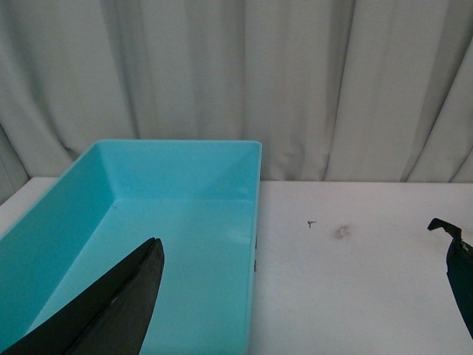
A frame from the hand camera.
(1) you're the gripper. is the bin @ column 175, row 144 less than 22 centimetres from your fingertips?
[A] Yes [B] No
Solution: [B] No
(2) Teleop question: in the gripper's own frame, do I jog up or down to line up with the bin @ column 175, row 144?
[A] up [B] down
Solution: [B] down
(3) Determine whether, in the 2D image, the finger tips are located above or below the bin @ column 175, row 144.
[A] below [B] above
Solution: [A] below
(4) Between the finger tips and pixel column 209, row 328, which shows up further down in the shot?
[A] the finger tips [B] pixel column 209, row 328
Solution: [B] pixel column 209, row 328
